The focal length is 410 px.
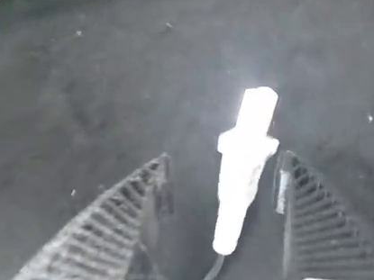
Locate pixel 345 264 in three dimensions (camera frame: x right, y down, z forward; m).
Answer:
(0.034, 0.026, 0.088)

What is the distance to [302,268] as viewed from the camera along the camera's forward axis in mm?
87

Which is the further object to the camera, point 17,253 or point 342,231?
point 17,253

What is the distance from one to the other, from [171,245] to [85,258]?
0.192 feet

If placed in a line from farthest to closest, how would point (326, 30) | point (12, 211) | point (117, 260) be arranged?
1. point (12, 211)
2. point (326, 30)
3. point (117, 260)

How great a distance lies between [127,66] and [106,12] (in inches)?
0.81

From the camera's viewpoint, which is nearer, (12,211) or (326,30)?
(326,30)

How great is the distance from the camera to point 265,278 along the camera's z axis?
0.140 meters

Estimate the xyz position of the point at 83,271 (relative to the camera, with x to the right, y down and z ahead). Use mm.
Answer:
(-21, 27, 88)

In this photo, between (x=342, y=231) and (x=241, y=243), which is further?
(x=241, y=243)

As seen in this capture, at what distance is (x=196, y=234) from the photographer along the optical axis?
0.469 ft

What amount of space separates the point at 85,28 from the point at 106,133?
38mm

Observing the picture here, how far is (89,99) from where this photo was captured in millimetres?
147

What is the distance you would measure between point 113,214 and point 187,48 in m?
0.064

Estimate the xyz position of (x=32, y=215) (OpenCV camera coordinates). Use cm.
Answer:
(-5.6, 2.7, 15.4)

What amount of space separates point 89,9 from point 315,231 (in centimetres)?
10.5

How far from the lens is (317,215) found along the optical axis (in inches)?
3.92

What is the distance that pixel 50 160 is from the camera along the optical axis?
5.96 inches

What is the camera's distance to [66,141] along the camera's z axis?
149 mm

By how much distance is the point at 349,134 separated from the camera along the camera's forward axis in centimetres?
13.0

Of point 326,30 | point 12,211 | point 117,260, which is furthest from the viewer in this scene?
point 12,211

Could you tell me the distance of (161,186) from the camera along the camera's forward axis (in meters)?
0.114
